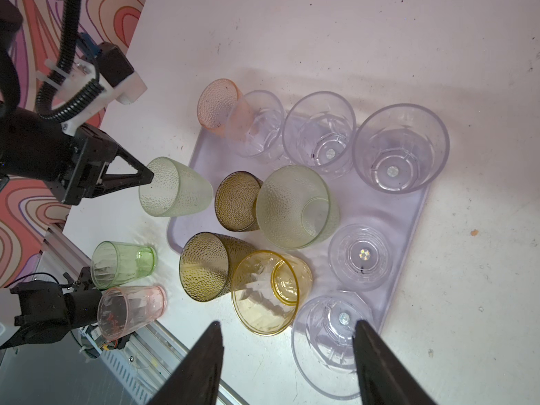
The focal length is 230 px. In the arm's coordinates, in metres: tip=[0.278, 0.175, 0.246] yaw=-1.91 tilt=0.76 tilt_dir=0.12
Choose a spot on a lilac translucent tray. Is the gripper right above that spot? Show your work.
Lilac translucent tray: pixel (390, 213)
Spot straight below the gripper: (349, 277)
Error right in the image ≈ 0.056 m
Error up in the image ≈ 0.076 m
Image right, in the arm's axes = (cos(yaw), sin(yaw)) = (cos(-1.91), sin(-1.91)) = (-0.333, -0.943)
Image up, in the arm's axes = (-sin(yaw), cos(yaw)) = (0.943, -0.333)
Move = error right × image right + error up × image up = 0.056 × (-0.333, -0.943) + 0.076 × (0.943, -0.333) = (0.053, -0.078) m
New position = tip + move = (0.278, 0.175) + (0.053, -0.078) = (0.331, 0.097) m
Length of the move = √(0.053² + (-0.078)²) = 0.094 m
Lined up (within 0.02 m)? 0.094 ≥ 0.02, so no
